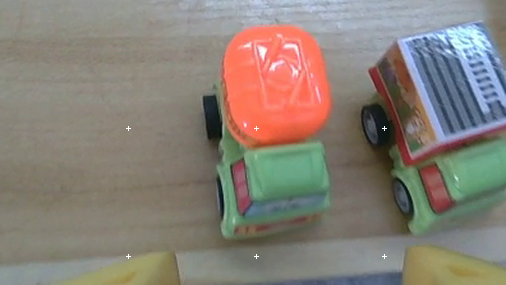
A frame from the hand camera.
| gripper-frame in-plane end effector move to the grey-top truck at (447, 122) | Right: 3.8cm, up: 1.2cm |
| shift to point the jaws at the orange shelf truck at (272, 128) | Left: 0.4cm, up: 1.2cm |
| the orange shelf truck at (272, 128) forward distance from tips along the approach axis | 3.2cm |
